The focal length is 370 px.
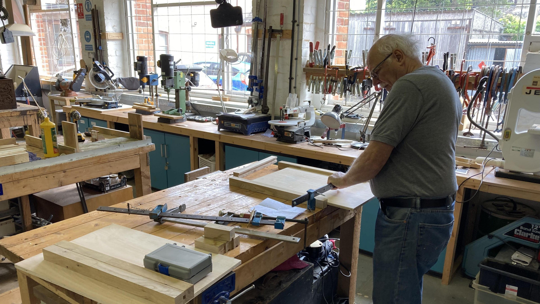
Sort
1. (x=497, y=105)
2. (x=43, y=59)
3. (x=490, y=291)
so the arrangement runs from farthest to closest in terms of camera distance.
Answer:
(x=43, y=59)
(x=497, y=105)
(x=490, y=291)

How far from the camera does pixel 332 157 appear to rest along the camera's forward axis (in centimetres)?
269

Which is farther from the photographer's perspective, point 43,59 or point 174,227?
point 43,59

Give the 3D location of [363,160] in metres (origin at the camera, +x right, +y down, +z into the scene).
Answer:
(0.37, 0.03, 1.50)

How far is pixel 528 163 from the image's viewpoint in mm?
2211

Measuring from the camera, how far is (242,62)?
4.25 metres

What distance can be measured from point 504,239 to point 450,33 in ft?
5.42

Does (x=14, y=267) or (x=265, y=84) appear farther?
(x=265, y=84)

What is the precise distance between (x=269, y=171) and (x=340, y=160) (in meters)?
0.74

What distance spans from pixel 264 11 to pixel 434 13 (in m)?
1.48

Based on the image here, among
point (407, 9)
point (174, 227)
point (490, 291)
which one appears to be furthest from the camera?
point (407, 9)

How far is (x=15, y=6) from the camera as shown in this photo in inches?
253

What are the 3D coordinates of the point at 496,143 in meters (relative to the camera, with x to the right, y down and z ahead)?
(1.67, -0.06, 2.77)

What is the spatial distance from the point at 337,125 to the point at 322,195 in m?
1.07

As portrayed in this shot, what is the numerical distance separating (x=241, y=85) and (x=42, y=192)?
7.73 feet

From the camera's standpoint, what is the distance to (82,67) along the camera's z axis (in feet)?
17.9

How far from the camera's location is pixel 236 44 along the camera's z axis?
4.25 metres

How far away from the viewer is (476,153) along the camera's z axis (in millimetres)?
2777

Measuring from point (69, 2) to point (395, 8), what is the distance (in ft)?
16.7

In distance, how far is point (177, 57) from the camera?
4.84 metres

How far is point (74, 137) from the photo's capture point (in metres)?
2.19

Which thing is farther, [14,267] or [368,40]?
[368,40]

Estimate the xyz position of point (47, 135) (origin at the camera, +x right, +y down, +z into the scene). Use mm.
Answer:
(-1260, -94, 2123)
